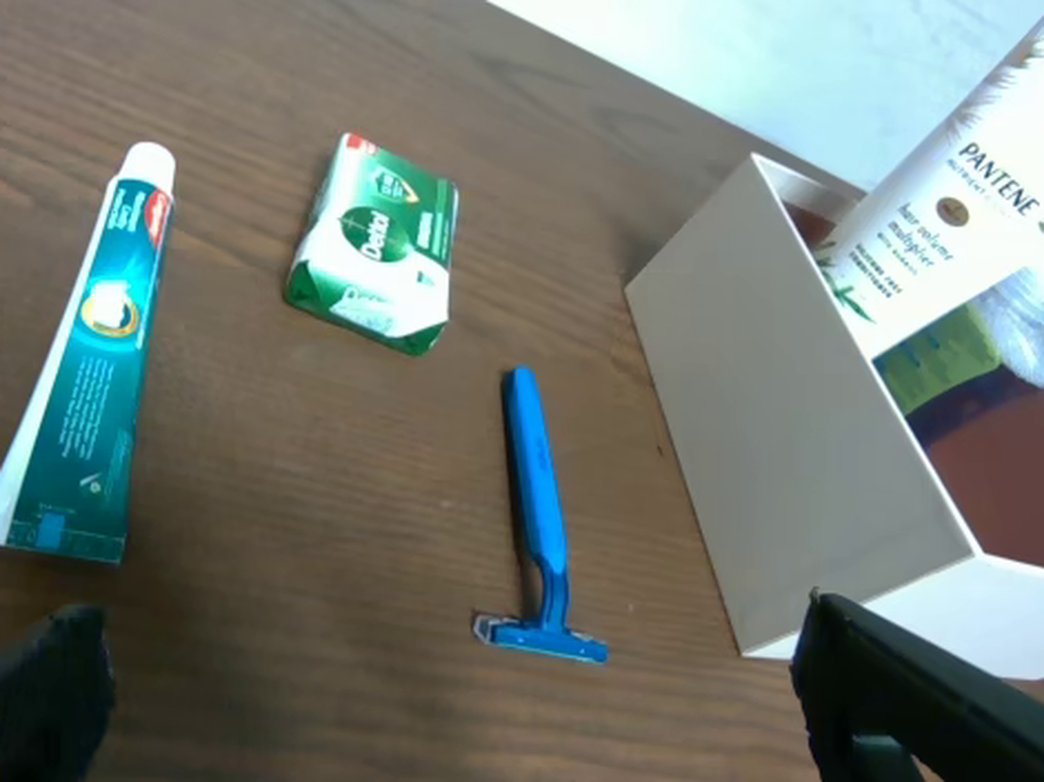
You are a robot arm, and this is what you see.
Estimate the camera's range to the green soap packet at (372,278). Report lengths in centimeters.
25.4 centimeters
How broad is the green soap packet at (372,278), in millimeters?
55 millimeters
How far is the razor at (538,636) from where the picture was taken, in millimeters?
217 millimeters
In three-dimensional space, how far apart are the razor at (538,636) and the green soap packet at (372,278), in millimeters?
130 millimeters
